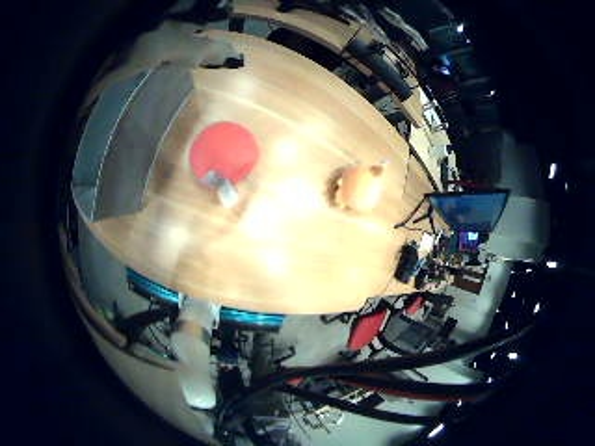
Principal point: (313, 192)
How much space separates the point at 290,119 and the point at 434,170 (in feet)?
3.377

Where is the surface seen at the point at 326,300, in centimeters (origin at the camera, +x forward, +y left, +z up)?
(38.5, -4.9, -30.2)

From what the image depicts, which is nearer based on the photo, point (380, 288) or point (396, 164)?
point (396, 164)

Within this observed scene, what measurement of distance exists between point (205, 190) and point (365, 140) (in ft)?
1.529

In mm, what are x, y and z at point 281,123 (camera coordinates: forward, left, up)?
(302, 69, 193)

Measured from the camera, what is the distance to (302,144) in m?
0.326

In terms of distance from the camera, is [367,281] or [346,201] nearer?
[346,201]

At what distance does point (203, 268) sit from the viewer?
9.66 inches

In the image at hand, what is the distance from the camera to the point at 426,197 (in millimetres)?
486

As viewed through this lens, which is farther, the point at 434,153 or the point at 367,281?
the point at 434,153

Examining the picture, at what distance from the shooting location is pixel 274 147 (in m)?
0.300

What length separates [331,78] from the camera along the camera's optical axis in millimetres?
351

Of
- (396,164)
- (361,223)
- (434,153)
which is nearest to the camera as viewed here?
(361,223)

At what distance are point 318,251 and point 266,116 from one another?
36.6cm

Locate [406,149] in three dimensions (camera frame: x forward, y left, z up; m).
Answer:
(0.524, -0.429, 0.244)

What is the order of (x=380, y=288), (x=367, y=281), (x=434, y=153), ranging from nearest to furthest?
(x=367, y=281) → (x=380, y=288) → (x=434, y=153)

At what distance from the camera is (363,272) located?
44.5cm

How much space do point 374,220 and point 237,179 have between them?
1.385ft

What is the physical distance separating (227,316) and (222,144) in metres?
0.490

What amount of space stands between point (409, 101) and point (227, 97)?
0.695 m

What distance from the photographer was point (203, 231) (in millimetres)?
246

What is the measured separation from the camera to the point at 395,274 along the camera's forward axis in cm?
61.5

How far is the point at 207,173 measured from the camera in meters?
0.161
